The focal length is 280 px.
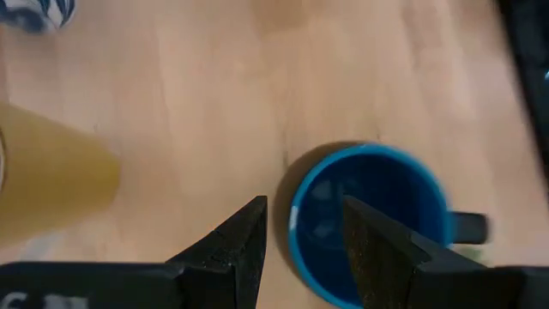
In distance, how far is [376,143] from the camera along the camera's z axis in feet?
0.87

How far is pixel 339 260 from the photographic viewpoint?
0.25 meters

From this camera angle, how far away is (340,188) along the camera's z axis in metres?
0.26

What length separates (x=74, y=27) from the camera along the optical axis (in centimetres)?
26.9

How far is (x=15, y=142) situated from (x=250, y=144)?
162 millimetres

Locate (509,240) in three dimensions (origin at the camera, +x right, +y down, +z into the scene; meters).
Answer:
(0.219, 0.079, 0.259)

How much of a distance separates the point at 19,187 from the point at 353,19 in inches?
11.51

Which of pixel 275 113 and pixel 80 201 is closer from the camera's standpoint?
pixel 80 201

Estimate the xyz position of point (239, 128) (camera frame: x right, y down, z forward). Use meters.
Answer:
(-0.035, -0.027, 0.263)

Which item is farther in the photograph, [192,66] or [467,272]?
[192,66]

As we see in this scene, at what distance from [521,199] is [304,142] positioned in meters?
0.22

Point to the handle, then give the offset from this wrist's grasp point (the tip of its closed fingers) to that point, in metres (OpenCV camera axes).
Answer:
(467,227), offset (0.169, 0.047, 0.148)

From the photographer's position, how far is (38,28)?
0.810 ft

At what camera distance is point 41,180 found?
0.15m

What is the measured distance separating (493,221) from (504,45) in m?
0.18

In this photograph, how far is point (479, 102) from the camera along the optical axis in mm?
271

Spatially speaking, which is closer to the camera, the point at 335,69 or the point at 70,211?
the point at 70,211

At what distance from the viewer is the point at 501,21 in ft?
0.92
